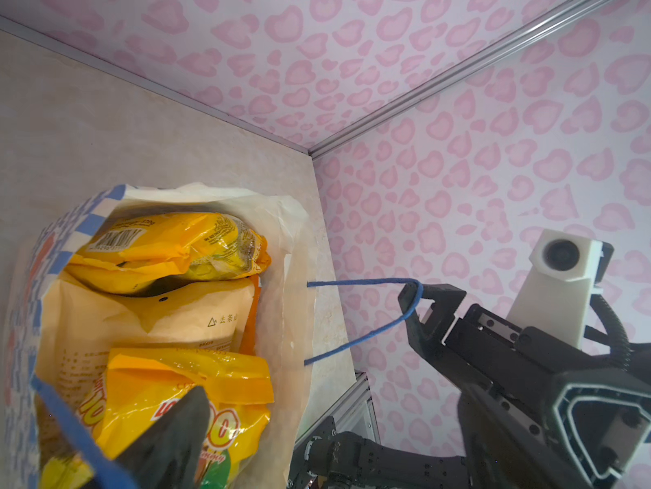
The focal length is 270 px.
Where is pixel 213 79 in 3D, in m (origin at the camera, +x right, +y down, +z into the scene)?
(-0.234, -0.322, 0.580)

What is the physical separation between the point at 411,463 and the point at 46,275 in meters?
0.59

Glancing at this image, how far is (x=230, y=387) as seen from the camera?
216mm

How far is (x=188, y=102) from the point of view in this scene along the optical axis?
596 millimetres

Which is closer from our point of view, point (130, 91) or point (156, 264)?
point (156, 264)

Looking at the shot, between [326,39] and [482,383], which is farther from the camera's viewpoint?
[326,39]

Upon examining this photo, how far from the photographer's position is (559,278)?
0.19 m

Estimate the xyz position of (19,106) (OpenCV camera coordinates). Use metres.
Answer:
(-0.401, -0.169, 0.370)

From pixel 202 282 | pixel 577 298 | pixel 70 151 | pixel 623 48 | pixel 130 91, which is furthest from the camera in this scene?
pixel 623 48

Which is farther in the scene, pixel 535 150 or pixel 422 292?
pixel 535 150

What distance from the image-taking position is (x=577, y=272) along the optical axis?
18.5 cm

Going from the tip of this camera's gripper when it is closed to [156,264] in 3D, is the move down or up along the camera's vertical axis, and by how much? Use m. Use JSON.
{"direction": "up", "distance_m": 0.037}

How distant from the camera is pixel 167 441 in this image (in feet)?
0.24

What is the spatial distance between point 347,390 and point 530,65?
3.017 ft

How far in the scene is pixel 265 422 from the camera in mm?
228

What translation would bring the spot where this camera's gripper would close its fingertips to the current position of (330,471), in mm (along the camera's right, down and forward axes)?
(9, 364, 441)

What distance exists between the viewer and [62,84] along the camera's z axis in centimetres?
41.3

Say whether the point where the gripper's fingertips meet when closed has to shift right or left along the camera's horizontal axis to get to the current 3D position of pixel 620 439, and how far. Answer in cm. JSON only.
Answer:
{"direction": "right", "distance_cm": 15.7}

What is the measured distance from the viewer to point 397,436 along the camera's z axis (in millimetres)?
860

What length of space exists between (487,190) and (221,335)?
0.72 meters

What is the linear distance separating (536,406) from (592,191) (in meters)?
0.64

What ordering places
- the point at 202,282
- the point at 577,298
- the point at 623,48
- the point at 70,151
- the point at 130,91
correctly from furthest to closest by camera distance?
the point at 623,48 → the point at 130,91 → the point at 70,151 → the point at 202,282 → the point at 577,298

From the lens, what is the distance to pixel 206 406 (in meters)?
0.10

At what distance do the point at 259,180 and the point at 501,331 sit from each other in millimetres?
616

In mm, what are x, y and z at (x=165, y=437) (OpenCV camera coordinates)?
(-42, 47, 73)

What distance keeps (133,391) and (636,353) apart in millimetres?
379

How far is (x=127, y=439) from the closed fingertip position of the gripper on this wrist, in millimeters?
162
